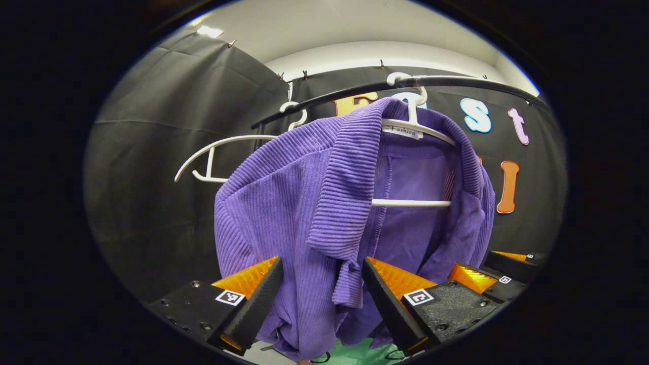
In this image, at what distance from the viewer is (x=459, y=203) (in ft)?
0.47

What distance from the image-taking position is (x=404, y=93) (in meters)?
0.68

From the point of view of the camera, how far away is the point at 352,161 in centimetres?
11.9

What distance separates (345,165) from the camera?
0.12 metres

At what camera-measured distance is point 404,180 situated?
17.5cm

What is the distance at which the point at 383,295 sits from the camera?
77mm

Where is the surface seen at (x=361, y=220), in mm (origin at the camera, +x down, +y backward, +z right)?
(30, -116, 28)

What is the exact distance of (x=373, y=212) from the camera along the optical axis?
0.17 meters

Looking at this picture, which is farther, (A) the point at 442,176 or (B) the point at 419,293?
(A) the point at 442,176

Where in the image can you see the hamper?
(355, 352)

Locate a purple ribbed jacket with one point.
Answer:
(284, 203)

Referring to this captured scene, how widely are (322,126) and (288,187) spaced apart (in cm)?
7.1

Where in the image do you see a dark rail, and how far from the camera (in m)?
(354, 90), 0.203 m

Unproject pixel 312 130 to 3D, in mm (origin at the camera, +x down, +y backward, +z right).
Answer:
(-56, -141, -10)

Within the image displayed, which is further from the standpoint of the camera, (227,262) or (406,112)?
(406,112)

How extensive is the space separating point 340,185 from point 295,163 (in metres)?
0.05

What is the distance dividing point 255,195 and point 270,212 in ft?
0.07

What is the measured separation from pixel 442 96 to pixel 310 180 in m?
0.99

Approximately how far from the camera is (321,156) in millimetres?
132

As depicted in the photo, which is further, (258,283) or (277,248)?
(277,248)

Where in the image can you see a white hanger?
(410, 124)
